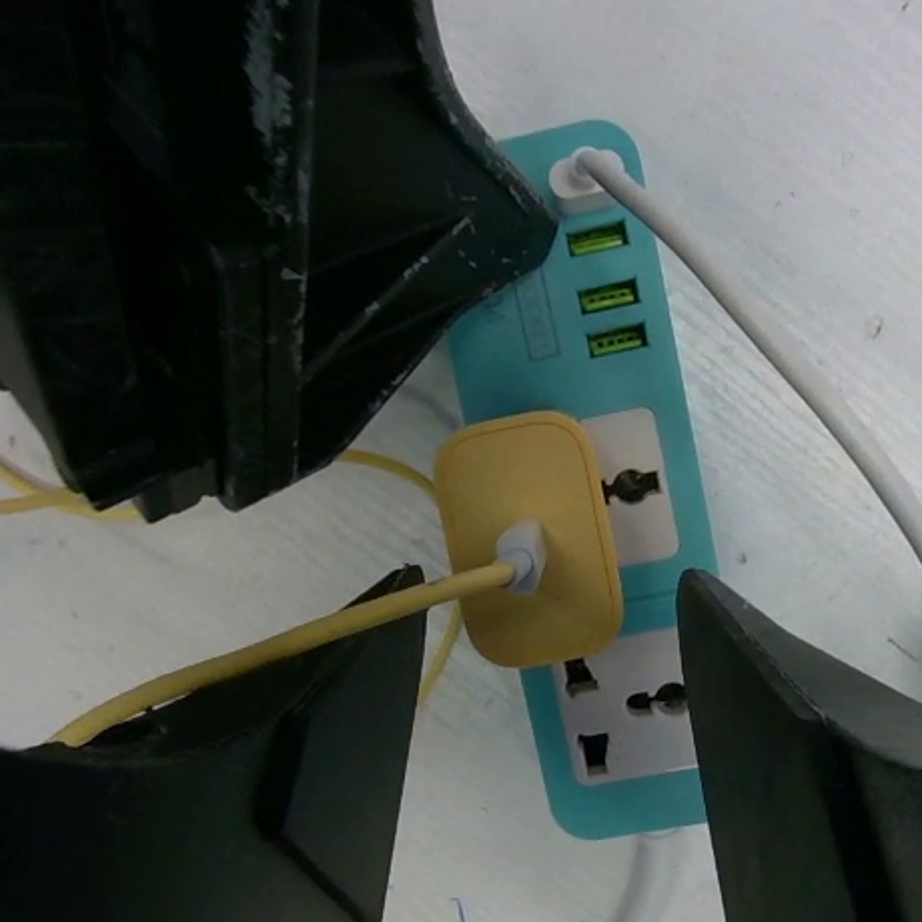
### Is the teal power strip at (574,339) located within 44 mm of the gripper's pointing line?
yes

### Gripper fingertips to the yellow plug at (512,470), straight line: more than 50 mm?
no

